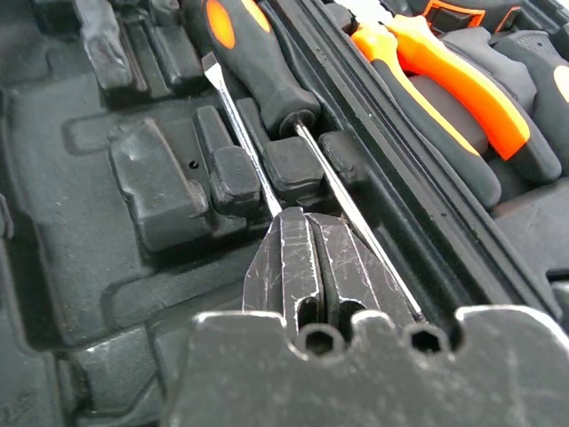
Out of the surface at (108, 363) and the black-and-orange screwdriver seen at (244, 52), closest to the camera is the surface at (108, 363).
Measured point to point, the surface at (100, 383) and the black-and-orange screwdriver seen at (244, 52) are 129 millimeters apart.
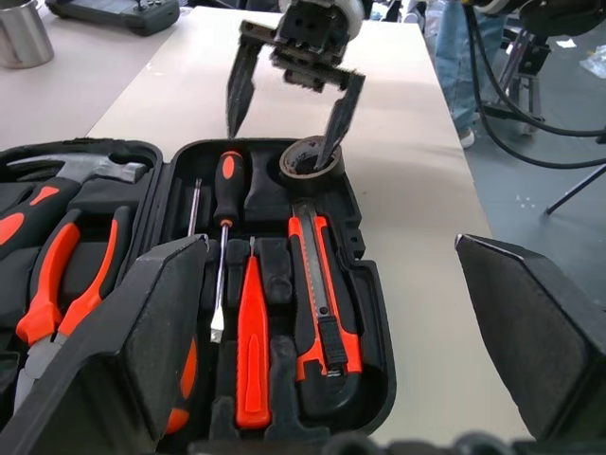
Out of the surface at (17, 187) and the surface at (152, 261), closest to the camera is the surface at (152, 261).
Measured point to point, the grey roll seen at (311, 158) and the surface at (130, 32) are 454 millimeters apart.
